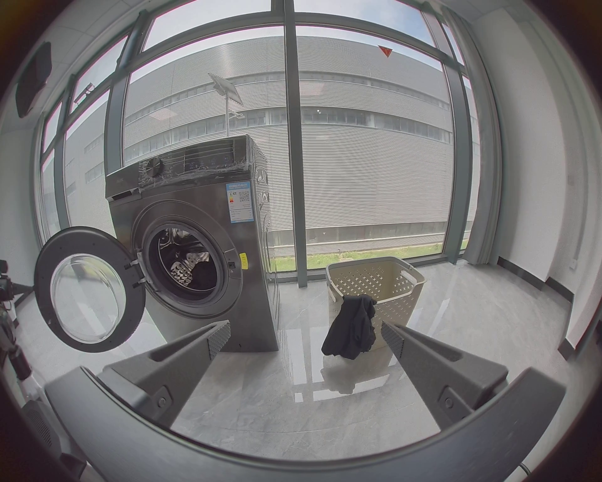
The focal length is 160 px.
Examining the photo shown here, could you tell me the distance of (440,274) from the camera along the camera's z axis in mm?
1103

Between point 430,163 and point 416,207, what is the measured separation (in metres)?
0.395

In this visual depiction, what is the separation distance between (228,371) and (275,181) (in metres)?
1.052

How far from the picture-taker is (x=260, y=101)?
2.737 ft

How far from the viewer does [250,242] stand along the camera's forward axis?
0.464 meters

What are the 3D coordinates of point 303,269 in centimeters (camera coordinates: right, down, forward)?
(1.7, 19.5, 109.2)

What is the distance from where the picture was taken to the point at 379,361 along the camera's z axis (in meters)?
0.558

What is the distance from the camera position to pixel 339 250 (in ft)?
3.954

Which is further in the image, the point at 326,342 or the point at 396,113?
the point at 396,113

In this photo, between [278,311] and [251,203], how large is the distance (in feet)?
1.935

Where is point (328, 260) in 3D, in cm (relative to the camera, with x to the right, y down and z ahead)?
(20.7, 14.9, 122.6)

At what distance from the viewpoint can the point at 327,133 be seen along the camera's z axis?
36.03 inches

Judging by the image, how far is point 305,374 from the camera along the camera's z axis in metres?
0.543

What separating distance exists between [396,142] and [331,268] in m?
1.033

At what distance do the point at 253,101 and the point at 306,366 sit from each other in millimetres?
1484

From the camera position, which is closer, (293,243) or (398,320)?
(398,320)

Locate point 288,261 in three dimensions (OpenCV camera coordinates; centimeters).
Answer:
(-9.5, 15.5, 119.0)

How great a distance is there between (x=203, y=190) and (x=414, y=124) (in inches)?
57.36

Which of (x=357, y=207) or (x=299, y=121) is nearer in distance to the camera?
(x=299, y=121)

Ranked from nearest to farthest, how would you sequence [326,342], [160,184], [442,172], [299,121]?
[160,184], [326,342], [299,121], [442,172]

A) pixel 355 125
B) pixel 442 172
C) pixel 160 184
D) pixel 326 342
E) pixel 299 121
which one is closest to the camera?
pixel 160 184

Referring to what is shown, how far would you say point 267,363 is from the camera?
0.594 m

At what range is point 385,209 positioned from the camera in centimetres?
113.1
